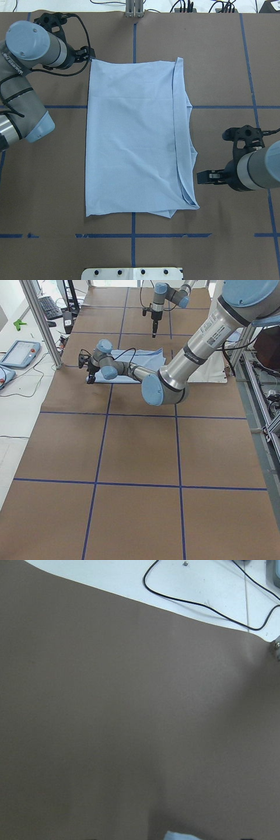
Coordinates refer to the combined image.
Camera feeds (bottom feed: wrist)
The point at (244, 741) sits 0.255 metres from the camera.
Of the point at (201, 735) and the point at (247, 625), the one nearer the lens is the point at (201, 735).
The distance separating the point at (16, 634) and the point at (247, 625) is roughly 0.411 metres.
